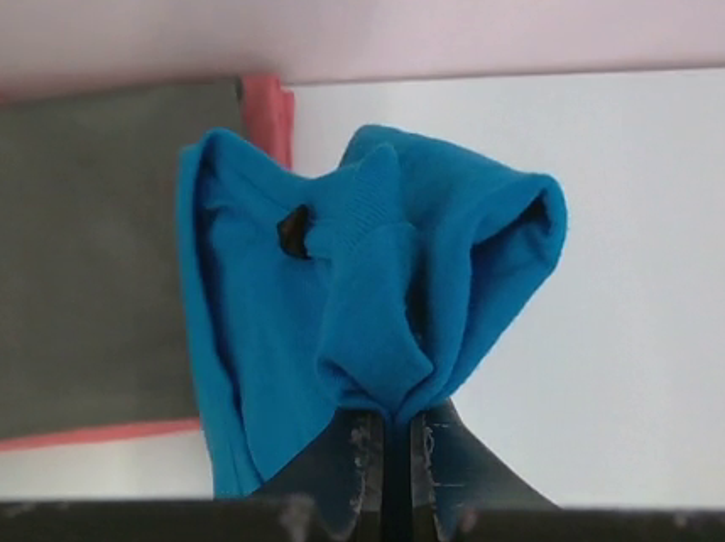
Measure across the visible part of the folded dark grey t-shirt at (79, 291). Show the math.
Real size: about 20.0 cm
Opposite edges: (64, 97), (92, 442)
Size in pixels = sqrt((92 - 64)^2 + (442 - 97)^2) = 346 px
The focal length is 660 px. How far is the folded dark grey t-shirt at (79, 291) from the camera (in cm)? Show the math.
Distance = focal length * real size / size in pixels = 660 * 20.0 / 346 = 38.2 cm
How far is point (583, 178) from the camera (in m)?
0.428
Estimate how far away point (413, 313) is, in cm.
11.8
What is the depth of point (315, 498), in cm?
7.8
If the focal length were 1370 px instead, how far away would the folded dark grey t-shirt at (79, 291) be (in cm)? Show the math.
Distance = focal length * real size / size in pixels = 1370 * 20.0 / 346 = 79.2 cm
